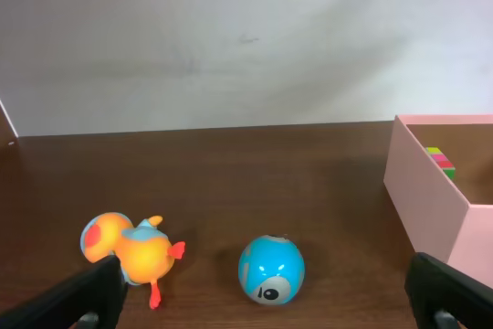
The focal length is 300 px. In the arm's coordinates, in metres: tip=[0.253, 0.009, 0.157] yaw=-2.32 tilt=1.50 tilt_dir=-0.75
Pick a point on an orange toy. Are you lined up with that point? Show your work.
Orange toy: pixel (141, 246)
Going straight down, the gripper lands: below the picture
Offset right in the picture ≈ -0.123 m
Offset up in the picture ≈ 0.133 m
Picture right, in the arm's axes = (cos(yaw), sin(yaw)) = (cos(-2.32), sin(-2.32)) = (-0.681, -0.732)
Picture up, in the arm's axes = (-sin(yaw), cos(yaw)) = (0.732, -0.681)
Move = offset right × picture right + offset up × picture up = -0.123 × (-0.681, -0.732) + 0.133 × (0.732, -0.681) = (0.181, -0.001) m
Target = tip + move = (0.253, 0.009) + (0.181, -0.001) = (0.434, 0.008) m
Distance to move = √(0.181² + (-0.001)²) = 0.181 m
Lined up (within 0.02 m)? 0.181 ≥ 0.02, so no
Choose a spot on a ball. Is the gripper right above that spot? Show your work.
Ball: pixel (270, 260)
Going straight down, the gripper lands: below the picture
Offset right in the picture ≈ -0.002 m
Offset up in the picture ≈ 0.106 m
Picture right, in the arm's axes = (cos(yaw), sin(yaw)) = (cos(-2.32), sin(-2.32)) = (-0.681, -0.732)
Picture up, in the arm's axes = (-sin(yaw), cos(yaw)) = (0.732, -0.681)
Move = offset right × picture right + offset up × picture up = -0.002 × (-0.681, -0.732) + 0.106 × (0.732, -0.681) = (0.079, -0.071) m
Target = tip + move = (0.253, 0.009) + (0.079, -0.071) = (0.332, -0.062) m
Distance to move = √(0.079² + (-0.071)²) = 0.106 m
Lined up (within 0.02 m)? 0.106 ≥ 0.02, so no
